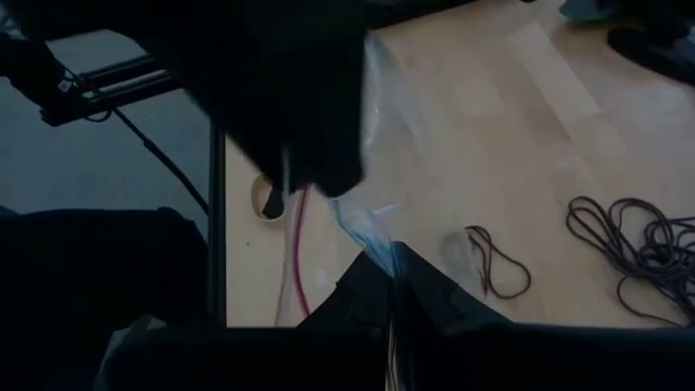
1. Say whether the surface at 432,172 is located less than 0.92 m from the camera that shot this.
Yep.
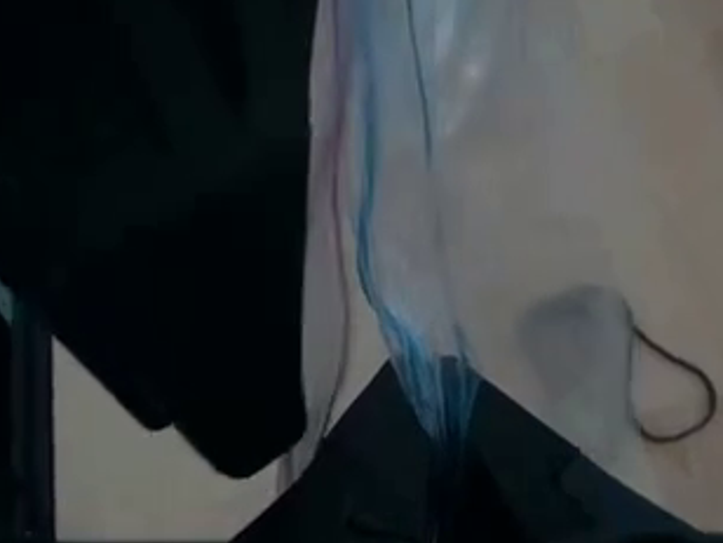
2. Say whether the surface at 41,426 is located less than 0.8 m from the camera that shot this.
Yep.
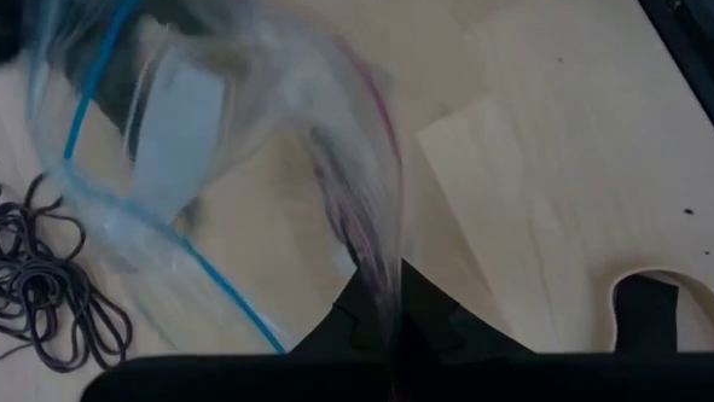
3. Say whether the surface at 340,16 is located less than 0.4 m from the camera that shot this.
Yep.
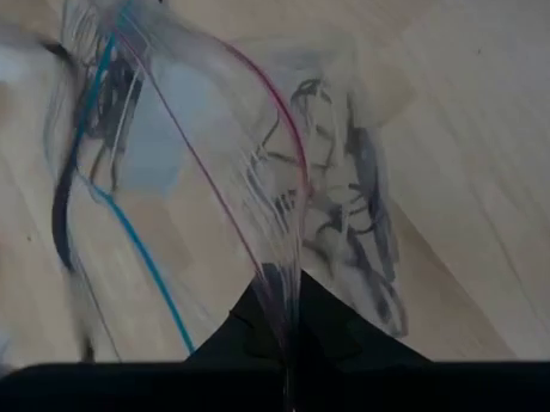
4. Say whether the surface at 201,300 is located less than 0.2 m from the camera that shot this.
Nope.
